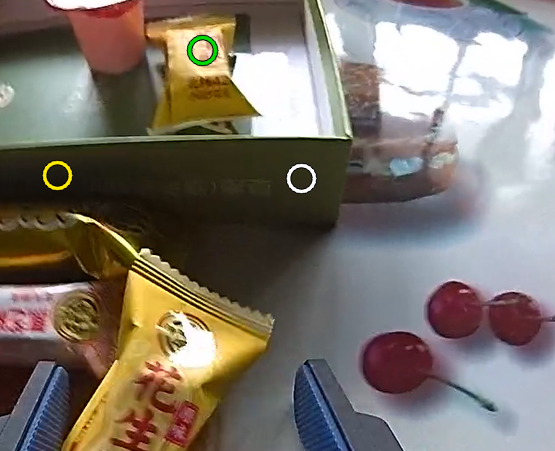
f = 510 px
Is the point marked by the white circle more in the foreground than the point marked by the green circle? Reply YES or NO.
YES.
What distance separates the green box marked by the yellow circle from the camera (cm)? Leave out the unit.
13.6
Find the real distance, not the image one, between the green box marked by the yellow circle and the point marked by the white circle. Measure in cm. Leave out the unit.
7.0
